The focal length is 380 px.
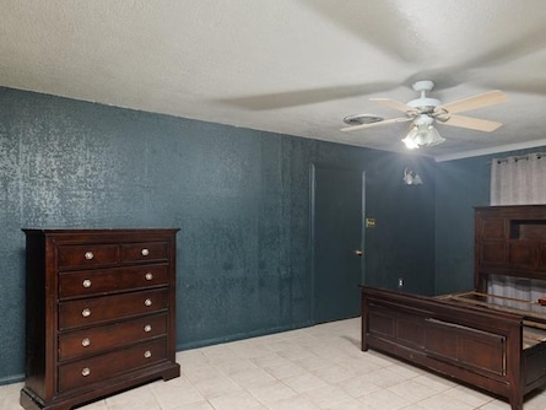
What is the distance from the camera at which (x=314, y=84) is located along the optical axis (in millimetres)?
2930

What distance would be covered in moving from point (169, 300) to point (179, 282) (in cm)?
70

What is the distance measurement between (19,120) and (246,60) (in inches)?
78.9

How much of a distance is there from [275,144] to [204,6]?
2618mm

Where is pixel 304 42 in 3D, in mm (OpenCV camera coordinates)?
(195, -938, 2268)

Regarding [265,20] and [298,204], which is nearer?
[265,20]

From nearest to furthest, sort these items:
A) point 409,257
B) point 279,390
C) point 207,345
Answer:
point 279,390 → point 207,345 → point 409,257

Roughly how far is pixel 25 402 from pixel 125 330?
78cm

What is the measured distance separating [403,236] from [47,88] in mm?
4529

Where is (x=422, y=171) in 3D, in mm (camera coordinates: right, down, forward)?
(2372, -531, 5843)

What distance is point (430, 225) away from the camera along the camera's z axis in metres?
5.89

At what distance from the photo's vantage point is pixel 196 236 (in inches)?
160

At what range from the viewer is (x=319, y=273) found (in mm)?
4746

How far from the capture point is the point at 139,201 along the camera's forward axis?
3.80m

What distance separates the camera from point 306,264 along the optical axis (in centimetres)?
469

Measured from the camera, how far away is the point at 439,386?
283 cm

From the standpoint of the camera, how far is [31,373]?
2882mm

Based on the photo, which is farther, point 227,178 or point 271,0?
point 227,178

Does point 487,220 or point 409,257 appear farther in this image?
point 409,257

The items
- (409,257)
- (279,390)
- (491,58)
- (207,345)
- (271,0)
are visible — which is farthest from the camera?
(409,257)

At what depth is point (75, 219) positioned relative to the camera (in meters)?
3.53

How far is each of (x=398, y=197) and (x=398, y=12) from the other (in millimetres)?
3912

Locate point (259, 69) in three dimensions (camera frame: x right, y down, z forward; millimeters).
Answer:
(-79, -920, 2699)
